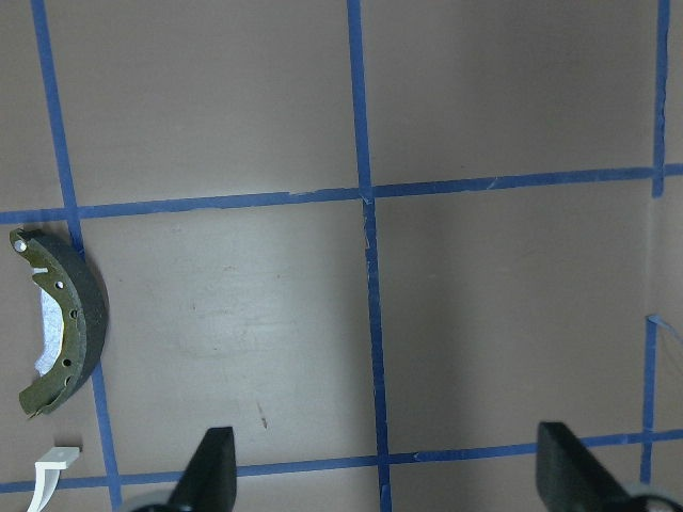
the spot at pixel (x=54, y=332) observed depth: 0.40 metres
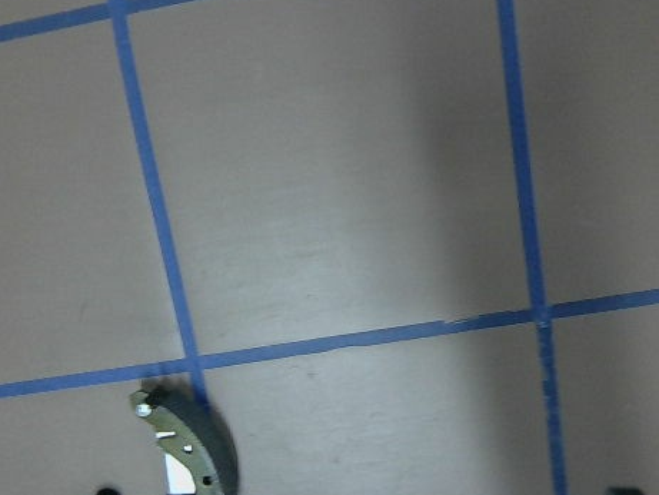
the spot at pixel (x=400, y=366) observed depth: 0.45 metres
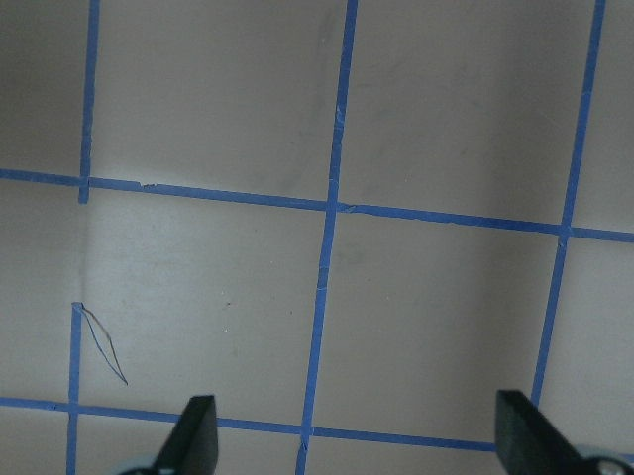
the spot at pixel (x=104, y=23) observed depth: 0.44 metres
